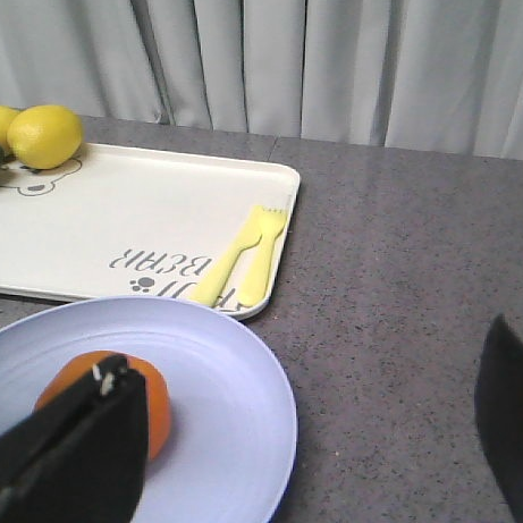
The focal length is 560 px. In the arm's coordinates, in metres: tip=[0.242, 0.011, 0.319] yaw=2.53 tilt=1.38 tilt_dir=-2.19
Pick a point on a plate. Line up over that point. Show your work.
Plate: at (222, 469)
Spot straight below the gripper: below the picture
Offset right in the picture ≈ -0.043 m
Offset up in the picture ≈ 0.125 m
Picture right, in the arm's axes = (cos(yaw), sin(yaw)) = (cos(2.53), sin(2.53)) = (-0.819, 0.574)
Picture up, in the arm's axes = (-sin(yaw), cos(yaw)) = (-0.574, -0.819)
Move = offset right × picture right + offset up × picture up = -0.043 × (-0.819, 0.574) + 0.125 × (-0.574, -0.819) = (-0.037, -0.127) m
New position = tip + move = (0.242, 0.011) + (-0.037, -0.127) = (0.205, -0.116) m
Length of the move = √((-0.037)² + (-0.127)²) = 0.132 m
Lined up before the move (within 0.02 m)? 0.132 ≥ 0.02, so no
